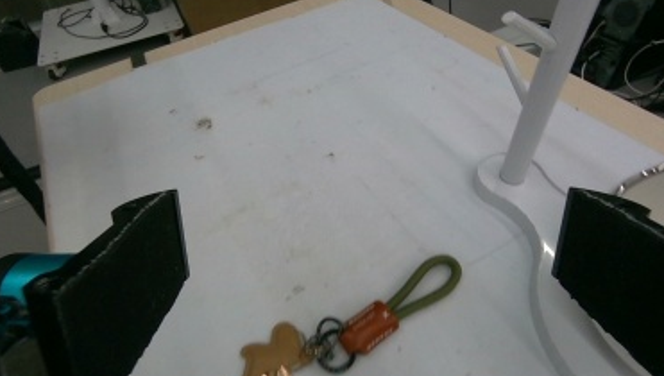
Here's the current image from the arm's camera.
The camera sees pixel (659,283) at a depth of 7 centimetres.
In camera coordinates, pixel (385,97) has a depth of 44 centimetres.
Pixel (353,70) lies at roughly 48 centimetres from the camera.
